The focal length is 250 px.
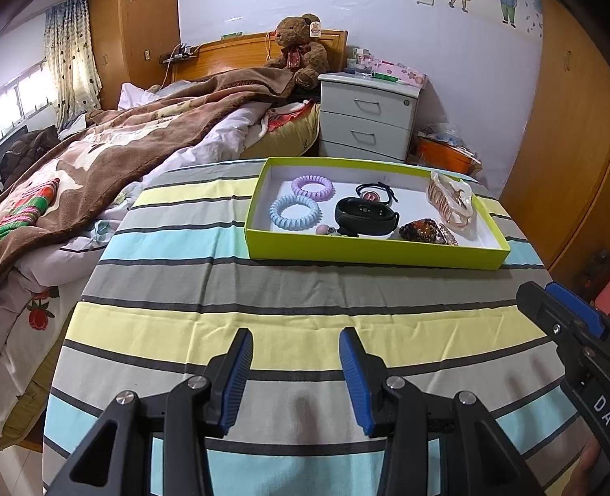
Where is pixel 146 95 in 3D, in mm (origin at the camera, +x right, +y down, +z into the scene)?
(-1052, -1072, 1214)

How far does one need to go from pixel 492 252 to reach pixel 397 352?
15.0 centimetres

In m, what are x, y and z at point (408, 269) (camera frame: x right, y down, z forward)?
(0.097, 0.019, 0.220)

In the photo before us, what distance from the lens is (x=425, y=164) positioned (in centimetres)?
100.6

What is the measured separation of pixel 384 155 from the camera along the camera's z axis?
959mm

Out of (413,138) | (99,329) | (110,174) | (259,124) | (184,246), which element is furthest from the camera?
(413,138)

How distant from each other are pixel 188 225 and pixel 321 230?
0.147 m

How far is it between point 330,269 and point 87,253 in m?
0.435

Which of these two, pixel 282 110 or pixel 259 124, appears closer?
pixel 259 124

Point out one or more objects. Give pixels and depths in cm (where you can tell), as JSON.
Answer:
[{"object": "brown blanket", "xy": [95, 161], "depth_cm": 52.1}, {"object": "black wristband", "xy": [366, 218], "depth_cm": 22.6}, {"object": "blue coil tie", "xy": [295, 212]}, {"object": "green box", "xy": [364, 250], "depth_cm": 20.8}, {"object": "beaded bracelet", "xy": [425, 231]}, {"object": "black hair tie", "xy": [376, 193]}]

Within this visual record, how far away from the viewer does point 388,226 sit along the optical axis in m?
0.231

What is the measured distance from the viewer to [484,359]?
15.3cm

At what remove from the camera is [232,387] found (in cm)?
7.5

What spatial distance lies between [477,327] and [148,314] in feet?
0.938

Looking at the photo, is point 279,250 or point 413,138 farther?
point 413,138

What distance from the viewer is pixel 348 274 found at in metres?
0.214

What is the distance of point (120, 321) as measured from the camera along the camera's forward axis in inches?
6.55

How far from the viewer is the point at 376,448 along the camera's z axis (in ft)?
0.374
